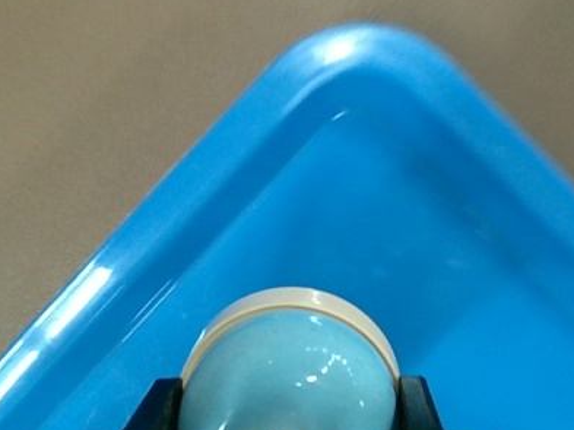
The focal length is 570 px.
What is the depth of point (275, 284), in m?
0.201
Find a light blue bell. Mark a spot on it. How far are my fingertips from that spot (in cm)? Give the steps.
Where the fingertips would meet: at (288, 401), depth ~ 16.4 cm
Light blue bell: at (289, 420), depth ~ 13.2 cm
Forward = object depth - fingertip depth = 13.2 - 16.4 = -3.2 cm
Right of the fingertips ~ 0.2 cm
Down from the fingertips ~ -0.7 cm
Distance = sqrt(forward**2 + right**2 + down**2) = sqrt((-3.2)**2 + 0.2**2 + (-0.7)**2) = 3.3 cm
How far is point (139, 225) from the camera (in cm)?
16.3
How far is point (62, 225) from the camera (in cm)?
20.0
